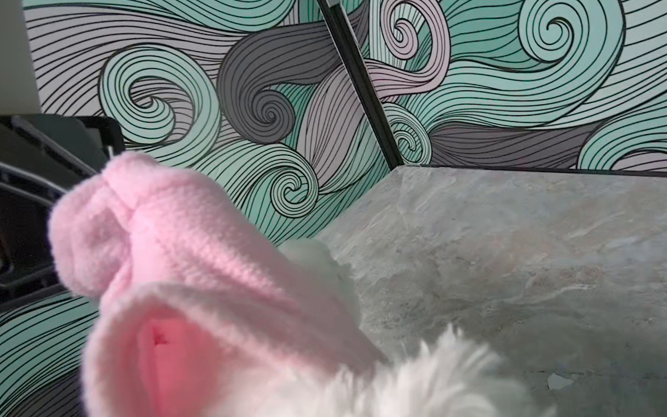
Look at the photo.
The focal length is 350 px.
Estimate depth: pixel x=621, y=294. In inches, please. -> approximately 11.6 inches
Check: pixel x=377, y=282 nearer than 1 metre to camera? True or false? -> true
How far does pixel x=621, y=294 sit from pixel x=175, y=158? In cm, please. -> approximately 69.7 centimetres
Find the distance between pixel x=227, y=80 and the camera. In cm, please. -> approximately 72.1 centimetres
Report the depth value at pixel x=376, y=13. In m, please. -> approximately 0.706 metres
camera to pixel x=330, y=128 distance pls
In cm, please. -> approximately 82.6 centimetres
